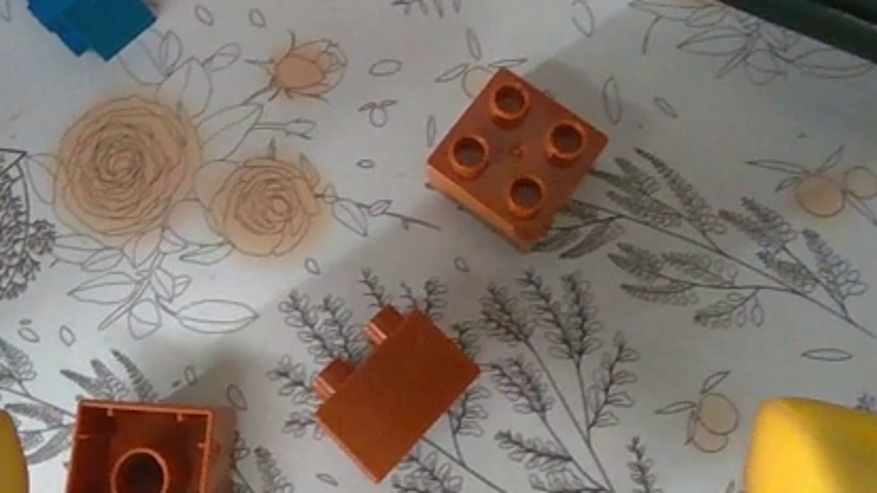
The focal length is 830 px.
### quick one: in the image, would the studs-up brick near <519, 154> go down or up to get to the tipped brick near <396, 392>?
down

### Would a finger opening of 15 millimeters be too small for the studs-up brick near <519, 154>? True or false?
True

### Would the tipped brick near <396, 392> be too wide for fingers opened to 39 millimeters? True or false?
False

